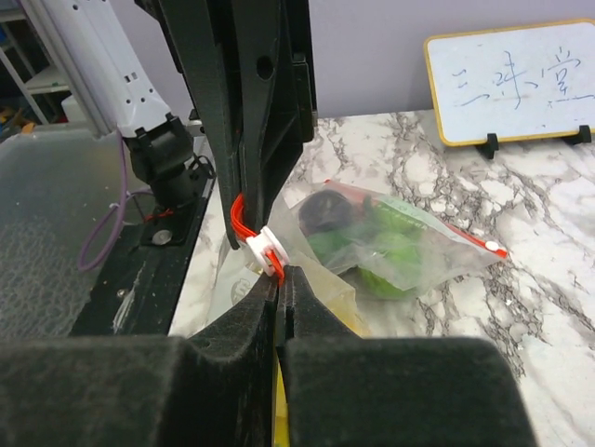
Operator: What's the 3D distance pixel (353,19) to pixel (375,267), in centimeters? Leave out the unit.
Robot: 51.7
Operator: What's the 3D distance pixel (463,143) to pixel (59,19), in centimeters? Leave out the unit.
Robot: 58.2
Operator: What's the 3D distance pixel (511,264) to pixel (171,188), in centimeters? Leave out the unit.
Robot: 48.5
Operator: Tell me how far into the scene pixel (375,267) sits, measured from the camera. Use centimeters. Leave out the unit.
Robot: 35.9
